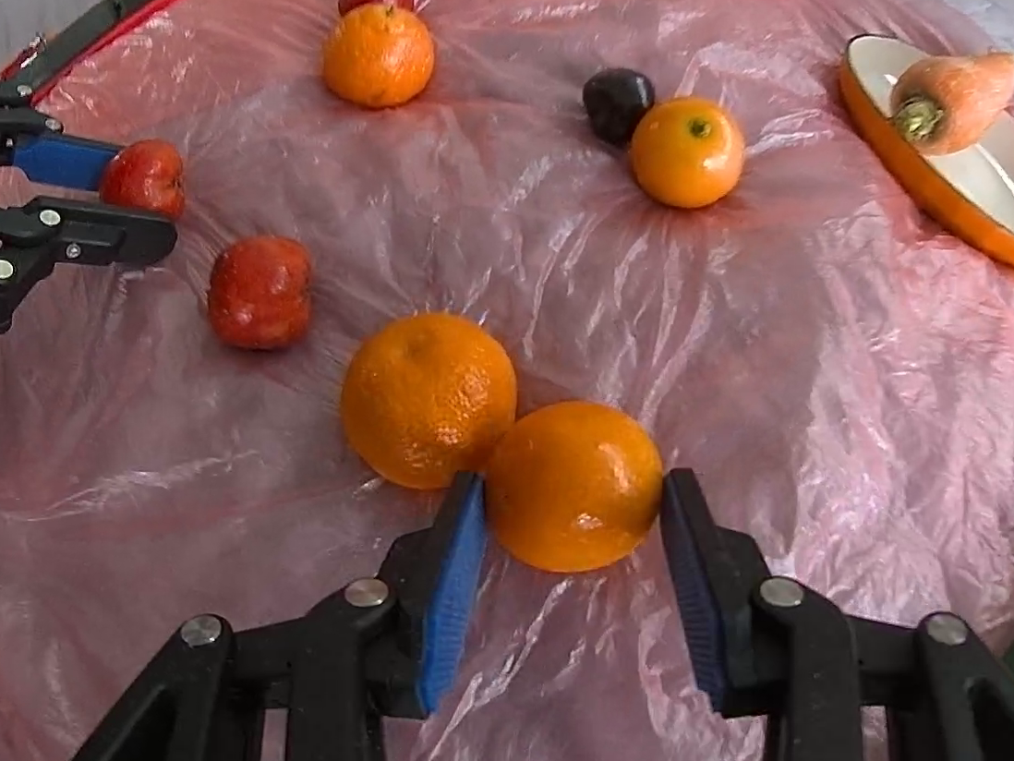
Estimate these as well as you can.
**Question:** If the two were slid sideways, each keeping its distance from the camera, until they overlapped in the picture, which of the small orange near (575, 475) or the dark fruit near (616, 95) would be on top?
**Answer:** the small orange

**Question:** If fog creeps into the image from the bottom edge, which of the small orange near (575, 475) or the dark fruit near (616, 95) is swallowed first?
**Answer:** the small orange

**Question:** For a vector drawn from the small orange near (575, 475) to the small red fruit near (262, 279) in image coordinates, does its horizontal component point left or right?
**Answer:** left

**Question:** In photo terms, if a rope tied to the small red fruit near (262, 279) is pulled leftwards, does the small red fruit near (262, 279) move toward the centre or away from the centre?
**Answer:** away from the centre

